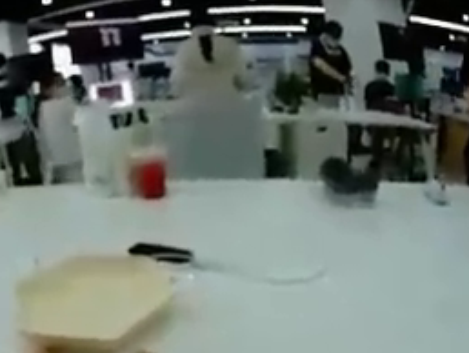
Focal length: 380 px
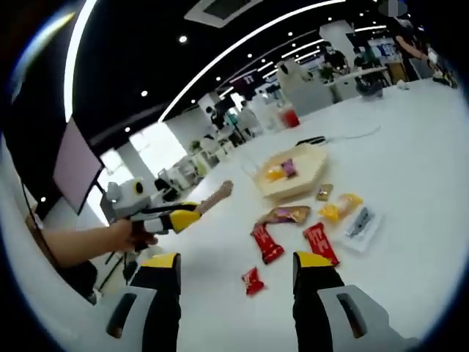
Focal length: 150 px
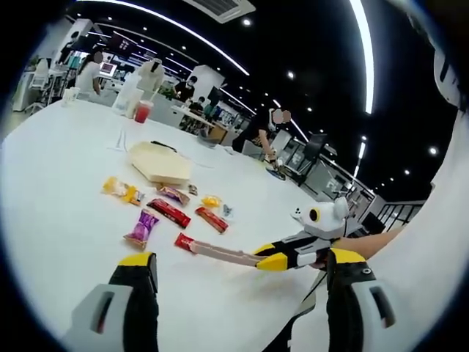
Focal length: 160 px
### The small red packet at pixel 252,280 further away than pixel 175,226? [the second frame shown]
Nope.

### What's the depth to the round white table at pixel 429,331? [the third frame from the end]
About 0.42 meters.

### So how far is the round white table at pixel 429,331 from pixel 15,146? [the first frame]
About 4.13 meters.

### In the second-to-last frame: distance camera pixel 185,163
About 4.45 meters.

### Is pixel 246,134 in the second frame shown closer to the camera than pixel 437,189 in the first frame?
Nope.

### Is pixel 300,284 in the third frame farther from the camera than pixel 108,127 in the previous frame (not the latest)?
Nope.

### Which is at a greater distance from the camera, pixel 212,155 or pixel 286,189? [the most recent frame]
Pixel 286,189.

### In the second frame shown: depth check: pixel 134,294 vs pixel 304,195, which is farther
Pixel 304,195.

